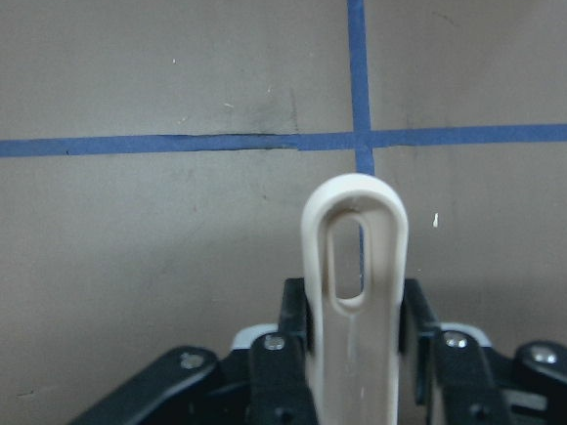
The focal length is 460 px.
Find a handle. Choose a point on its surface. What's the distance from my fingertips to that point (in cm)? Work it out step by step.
Where the fingertips would meet: pixel (353, 300), depth ≈ 15.9 cm
Handle: pixel (353, 357), depth ≈ 16.4 cm
Forward = object depth - fingertip depth = 16.4 - 15.9 = 0.5 cm
Right of the fingertips ≈ 0.0 cm
Down from the fingertips ≈ 2.1 cm
Total distance = √(forward² + right² + down²) = √(0.5² + 0.0² + 2.1²) = 2.2 cm
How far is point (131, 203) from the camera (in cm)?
25.9
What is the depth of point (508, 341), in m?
0.26
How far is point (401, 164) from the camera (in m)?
0.26
